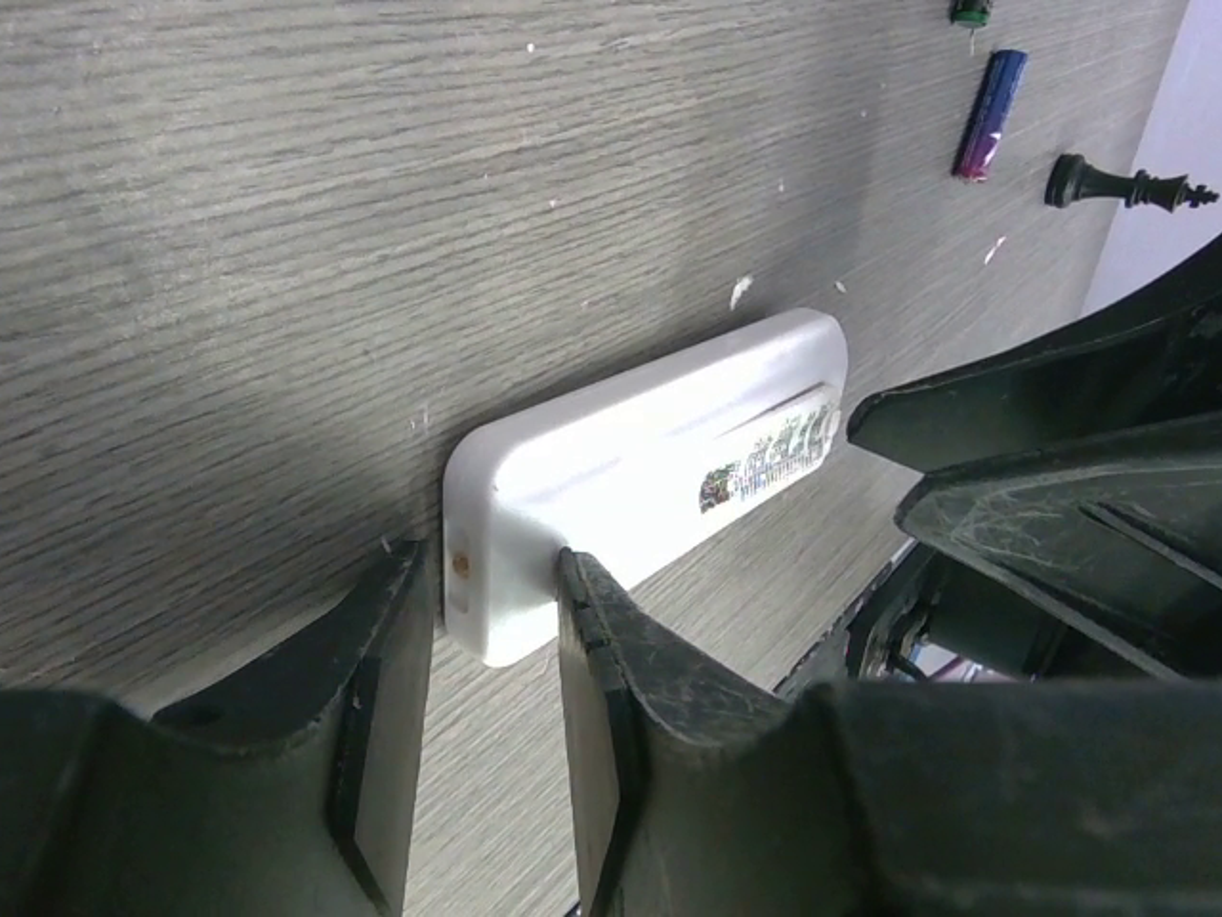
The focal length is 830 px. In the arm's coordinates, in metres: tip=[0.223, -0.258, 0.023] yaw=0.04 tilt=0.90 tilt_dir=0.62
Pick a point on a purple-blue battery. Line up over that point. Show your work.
Purple-blue battery: at (1003, 77)
Going straight down, the gripper lands at: (488, 562)
Gap right in the image ≈ 0.252 m
Gap up in the image ≈ 0.083 m
Image right, in the arm's axes = (cos(yaw), sin(yaw)) = (cos(0.04), sin(0.04)) = (0.999, 0.040)
Image up, in the arm's axes = (-sin(yaw), cos(yaw)) = (-0.040, 0.999)
Move = gap right * image right + gap up * image up = 0.252 * (0.999, 0.040) + 0.083 * (-0.040, 0.999) = (0.248, 0.093) m
Goal = tip + move = (0.223, -0.258) + (0.248, 0.093) = (0.471, -0.165) m
Distance to move = sqrt(0.248^2 + 0.093^2) = 0.265 m
Lined up already (within 0.02 m)? 0.265 >= 0.02, so no
